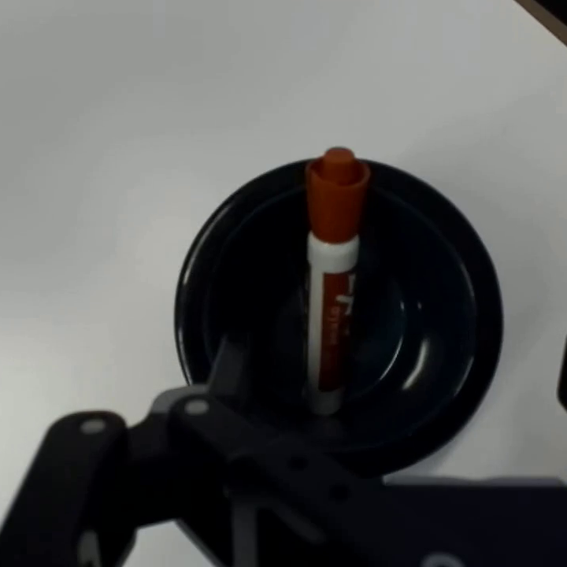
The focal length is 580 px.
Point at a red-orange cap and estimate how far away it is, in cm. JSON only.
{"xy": [339, 174], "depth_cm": 16.8}
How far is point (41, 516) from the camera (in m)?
0.086
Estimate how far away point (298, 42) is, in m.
0.284
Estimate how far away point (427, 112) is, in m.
0.284
